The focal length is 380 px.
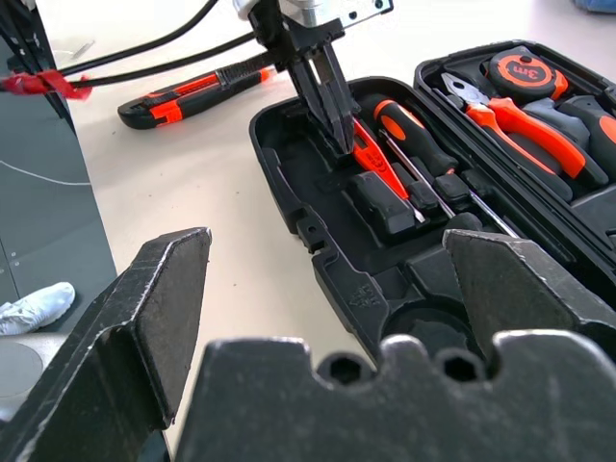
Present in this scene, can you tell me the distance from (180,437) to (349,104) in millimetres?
241

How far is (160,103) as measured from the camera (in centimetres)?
31.0

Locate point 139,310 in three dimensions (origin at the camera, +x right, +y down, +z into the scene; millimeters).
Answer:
(-26, 13, 61)

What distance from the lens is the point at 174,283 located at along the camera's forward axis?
0.243 feet

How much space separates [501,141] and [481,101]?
0.049 meters

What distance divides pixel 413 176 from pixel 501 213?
0.060 m

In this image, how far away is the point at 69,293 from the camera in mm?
1015

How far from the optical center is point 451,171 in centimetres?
25.6

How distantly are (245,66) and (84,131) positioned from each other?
0.479 feet

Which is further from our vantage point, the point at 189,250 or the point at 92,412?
the point at 189,250

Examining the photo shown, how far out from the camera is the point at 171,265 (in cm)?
7.4

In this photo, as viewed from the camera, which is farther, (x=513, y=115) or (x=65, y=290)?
(x=65, y=290)

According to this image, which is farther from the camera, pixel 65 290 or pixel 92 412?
pixel 65 290

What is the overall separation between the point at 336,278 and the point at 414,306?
43 mm

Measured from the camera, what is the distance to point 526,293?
69mm

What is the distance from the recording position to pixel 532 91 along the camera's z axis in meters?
0.300

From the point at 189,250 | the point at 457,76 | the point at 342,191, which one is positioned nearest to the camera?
the point at 189,250

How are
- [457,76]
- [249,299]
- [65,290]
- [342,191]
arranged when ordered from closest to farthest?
[249,299] < [342,191] < [457,76] < [65,290]

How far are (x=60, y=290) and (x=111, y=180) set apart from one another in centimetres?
90.7

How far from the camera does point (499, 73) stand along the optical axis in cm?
31.3

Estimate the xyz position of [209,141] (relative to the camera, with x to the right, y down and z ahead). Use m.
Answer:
(-0.074, -0.069, 0.301)

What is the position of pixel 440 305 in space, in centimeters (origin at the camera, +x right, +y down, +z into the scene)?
(7.2, 4.1, 20.0)

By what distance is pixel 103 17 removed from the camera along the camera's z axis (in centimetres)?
43.4
